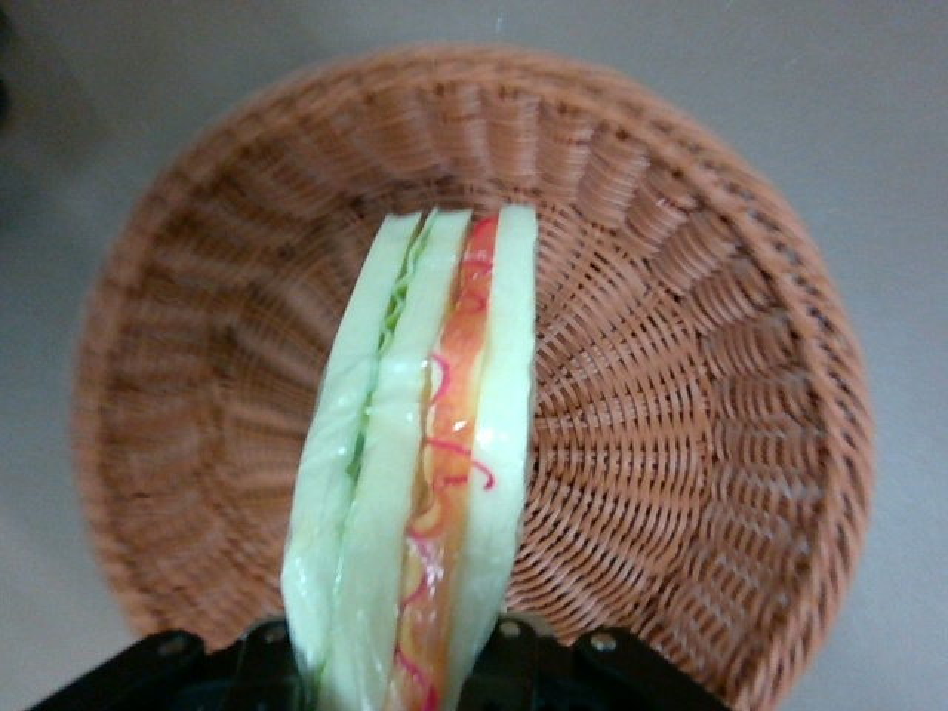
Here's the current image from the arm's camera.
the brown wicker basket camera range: 23.7 centimeters
